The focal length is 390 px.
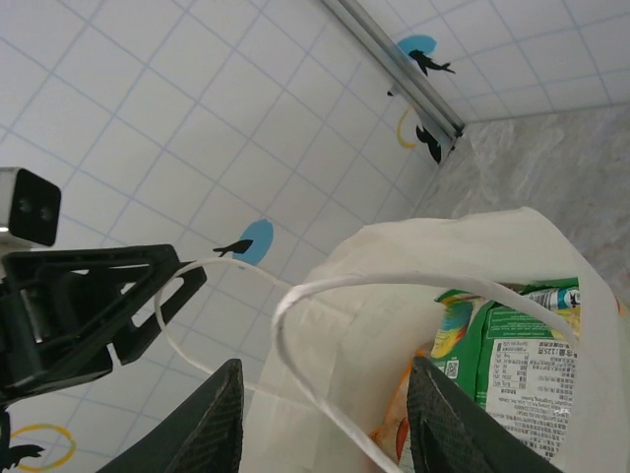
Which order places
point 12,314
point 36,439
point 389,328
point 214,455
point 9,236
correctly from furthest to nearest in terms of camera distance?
1. point 36,439
2. point 389,328
3. point 9,236
4. point 12,314
5. point 214,455

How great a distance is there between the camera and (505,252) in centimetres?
22.6

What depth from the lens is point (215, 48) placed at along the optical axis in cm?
52.8

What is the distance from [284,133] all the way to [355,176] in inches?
5.75

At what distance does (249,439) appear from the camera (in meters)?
0.251

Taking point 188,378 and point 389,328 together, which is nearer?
point 389,328

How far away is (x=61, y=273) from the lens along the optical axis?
0.657ft

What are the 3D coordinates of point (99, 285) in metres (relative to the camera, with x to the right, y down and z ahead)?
(-0.140, 0.031, 0.245)

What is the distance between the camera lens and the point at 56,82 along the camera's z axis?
17.93 inches

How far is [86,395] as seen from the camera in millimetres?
526

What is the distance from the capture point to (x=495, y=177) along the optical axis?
0.553 meters

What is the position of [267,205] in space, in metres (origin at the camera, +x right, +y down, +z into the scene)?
(-0.080, -0.049, 0.601)

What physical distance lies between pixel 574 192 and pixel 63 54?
626 millimetres

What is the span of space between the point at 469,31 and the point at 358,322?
0.441m

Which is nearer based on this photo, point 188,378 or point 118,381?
point 118,381

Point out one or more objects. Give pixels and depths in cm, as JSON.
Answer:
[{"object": "snacks", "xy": [522, 345], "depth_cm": 20.8}, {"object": "bag", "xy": [443, 256], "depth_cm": 26.2}]

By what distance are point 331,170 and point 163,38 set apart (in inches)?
11.94

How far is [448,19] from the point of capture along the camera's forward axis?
1.684 ft
